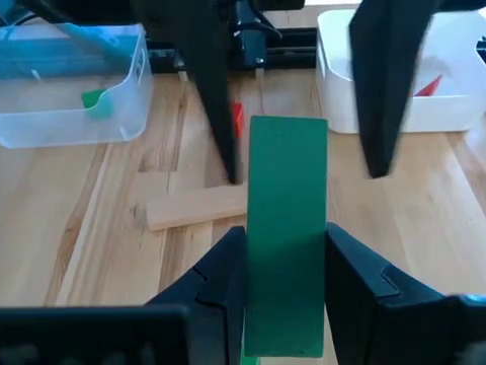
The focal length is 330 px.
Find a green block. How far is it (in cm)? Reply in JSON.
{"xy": [287, 186], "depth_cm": 9.6}
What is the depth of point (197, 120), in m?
0.415
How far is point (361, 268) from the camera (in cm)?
7.4
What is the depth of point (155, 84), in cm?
45.9
